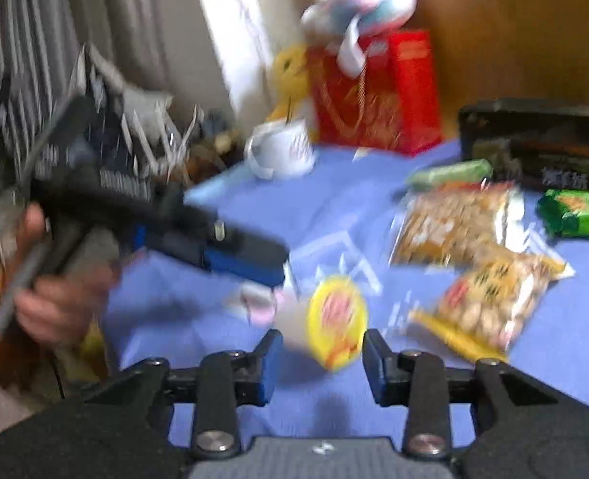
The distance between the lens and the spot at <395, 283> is 21 cm.
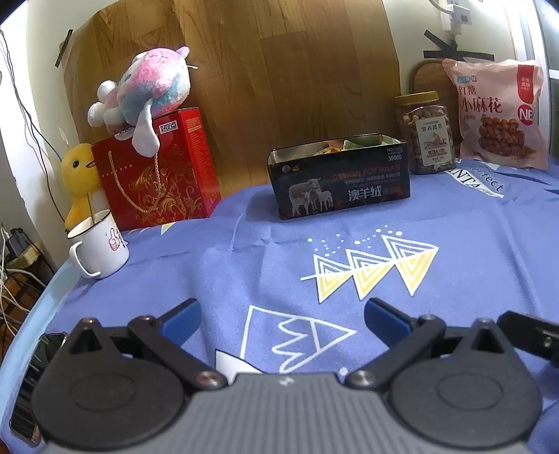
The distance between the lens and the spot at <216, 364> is 18 cm.
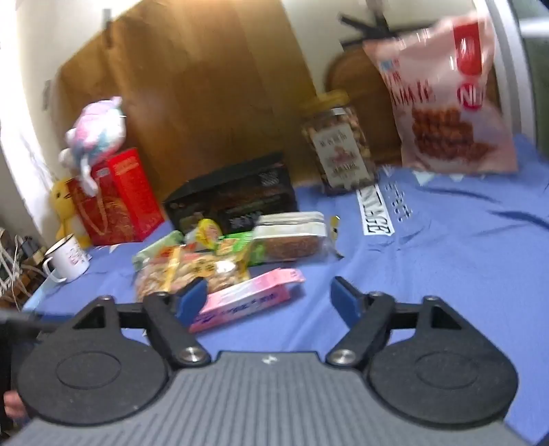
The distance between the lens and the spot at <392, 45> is 30 cm.
